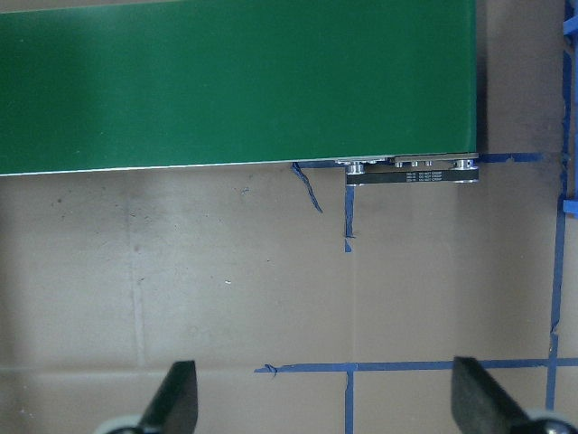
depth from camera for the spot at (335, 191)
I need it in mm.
473 millimetres.
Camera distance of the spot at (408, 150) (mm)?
395 millimetres.
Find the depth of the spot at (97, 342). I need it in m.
0.498 metres.
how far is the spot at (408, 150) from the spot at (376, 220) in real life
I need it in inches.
4.1 inches.
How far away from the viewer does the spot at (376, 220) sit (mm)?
476 millimetres.
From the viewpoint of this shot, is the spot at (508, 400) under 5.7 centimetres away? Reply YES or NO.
NO.
